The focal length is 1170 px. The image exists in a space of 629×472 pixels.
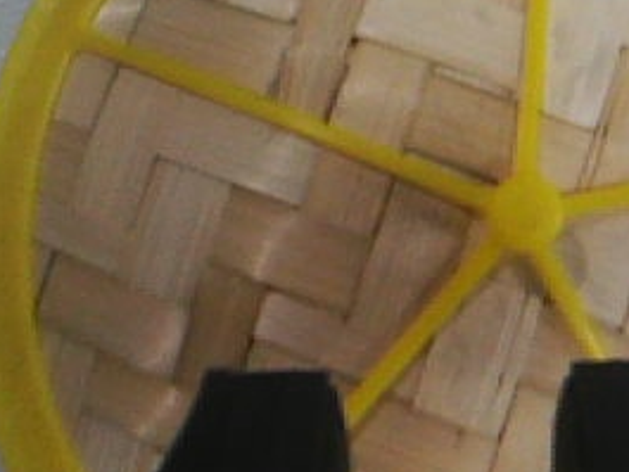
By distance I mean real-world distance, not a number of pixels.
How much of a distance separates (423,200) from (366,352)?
1.20 inches

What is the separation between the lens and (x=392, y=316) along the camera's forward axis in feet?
0.729

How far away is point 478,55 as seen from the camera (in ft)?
0.739

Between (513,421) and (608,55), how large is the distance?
0.240 feet

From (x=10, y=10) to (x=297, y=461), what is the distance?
19.6 cm

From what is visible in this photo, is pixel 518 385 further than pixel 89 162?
No

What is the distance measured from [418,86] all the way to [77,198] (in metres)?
0.072

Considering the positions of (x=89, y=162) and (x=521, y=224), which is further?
(x=89, y=162)

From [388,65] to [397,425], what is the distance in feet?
0.226

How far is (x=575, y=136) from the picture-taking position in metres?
0.221

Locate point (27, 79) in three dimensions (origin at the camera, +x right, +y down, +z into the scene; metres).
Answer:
(-0.058, -0.032, 0.246)

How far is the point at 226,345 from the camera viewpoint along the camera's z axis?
229 mm

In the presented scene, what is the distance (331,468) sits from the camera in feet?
0.332

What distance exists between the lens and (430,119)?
0.224m

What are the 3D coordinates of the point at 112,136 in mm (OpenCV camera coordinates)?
(-40, -20, 239)

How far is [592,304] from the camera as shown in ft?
0.718

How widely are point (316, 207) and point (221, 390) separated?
118mm

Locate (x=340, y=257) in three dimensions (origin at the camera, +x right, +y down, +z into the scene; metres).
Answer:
(0.005, 0.004, 0.225)

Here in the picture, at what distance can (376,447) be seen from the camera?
222 mm

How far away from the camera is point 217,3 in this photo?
238mm
